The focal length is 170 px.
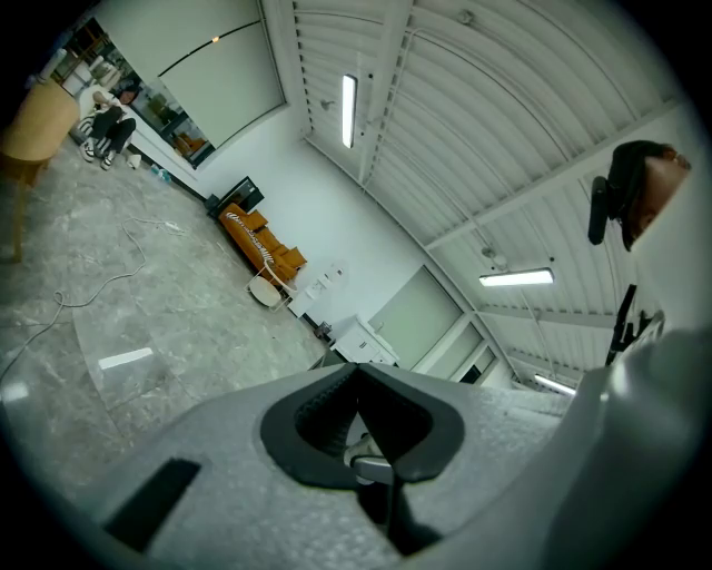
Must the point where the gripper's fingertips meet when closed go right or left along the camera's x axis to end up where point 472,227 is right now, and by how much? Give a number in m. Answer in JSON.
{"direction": "right", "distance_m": 1.544}

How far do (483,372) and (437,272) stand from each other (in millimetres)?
3202

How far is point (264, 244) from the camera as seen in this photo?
2875 mm

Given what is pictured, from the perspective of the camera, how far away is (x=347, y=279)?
3237 millimetres

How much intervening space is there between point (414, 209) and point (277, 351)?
10.155 ft

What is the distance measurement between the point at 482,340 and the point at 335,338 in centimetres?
372.2

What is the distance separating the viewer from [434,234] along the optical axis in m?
2.961

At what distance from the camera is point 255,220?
2956 mm

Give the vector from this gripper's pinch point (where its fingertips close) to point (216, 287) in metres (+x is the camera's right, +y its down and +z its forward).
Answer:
(-1.419, 0.003, 1.304)

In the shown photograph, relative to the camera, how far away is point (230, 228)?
8.242 ft

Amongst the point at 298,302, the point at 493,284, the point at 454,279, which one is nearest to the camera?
the point at 493,284

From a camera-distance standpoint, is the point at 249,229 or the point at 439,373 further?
the point at 439,373

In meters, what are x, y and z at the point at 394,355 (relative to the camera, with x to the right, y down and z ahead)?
(0.670, 1.289, 2.770)

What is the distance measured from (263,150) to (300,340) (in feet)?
12.697

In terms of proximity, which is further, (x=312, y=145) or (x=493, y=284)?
(x=312, y=145)

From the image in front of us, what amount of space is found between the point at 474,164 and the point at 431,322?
3.053 metres

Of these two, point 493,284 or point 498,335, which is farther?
point 498,335

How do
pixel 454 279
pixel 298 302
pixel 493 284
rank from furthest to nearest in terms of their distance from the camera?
pixel 454 279
pixel 298 302
pixel 493 284

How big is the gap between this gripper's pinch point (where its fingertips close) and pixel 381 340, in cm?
299.2

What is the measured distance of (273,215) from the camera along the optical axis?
10.395 ft

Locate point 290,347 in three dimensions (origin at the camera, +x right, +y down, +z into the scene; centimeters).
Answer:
(-76.8, 77.6, 183.7)

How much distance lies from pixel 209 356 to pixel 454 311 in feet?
13.967

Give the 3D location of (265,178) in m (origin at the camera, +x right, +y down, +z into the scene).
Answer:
(-2.029, -2.321, 3.148)

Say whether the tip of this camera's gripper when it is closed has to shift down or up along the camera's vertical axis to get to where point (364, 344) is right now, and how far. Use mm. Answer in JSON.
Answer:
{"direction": "down", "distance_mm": 992}

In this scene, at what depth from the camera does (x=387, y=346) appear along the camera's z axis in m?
2.892

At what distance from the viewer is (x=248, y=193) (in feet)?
9.127

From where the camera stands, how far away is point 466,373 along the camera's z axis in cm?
356.6
